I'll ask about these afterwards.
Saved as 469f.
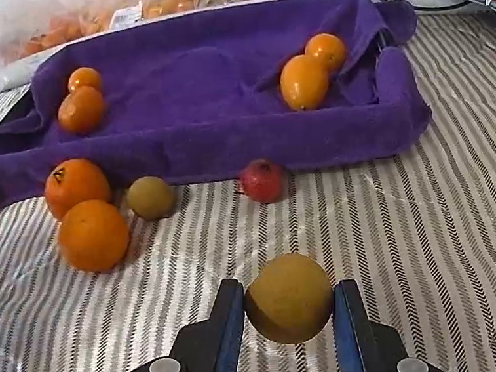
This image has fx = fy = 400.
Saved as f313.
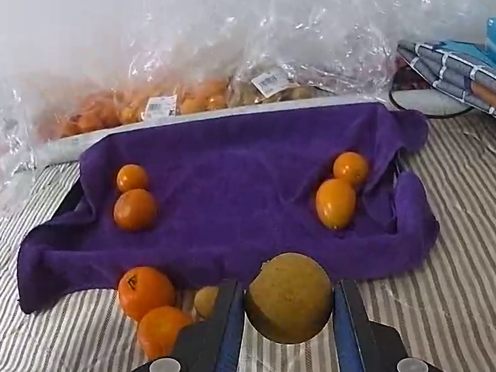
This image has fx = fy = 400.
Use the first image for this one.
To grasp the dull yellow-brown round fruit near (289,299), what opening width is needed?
23 mm
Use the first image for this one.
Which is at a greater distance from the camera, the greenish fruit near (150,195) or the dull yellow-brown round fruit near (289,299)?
The greenish fruit
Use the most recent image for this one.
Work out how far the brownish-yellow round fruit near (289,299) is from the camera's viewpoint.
108 mm
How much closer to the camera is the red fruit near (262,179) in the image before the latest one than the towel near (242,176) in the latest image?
188 mm
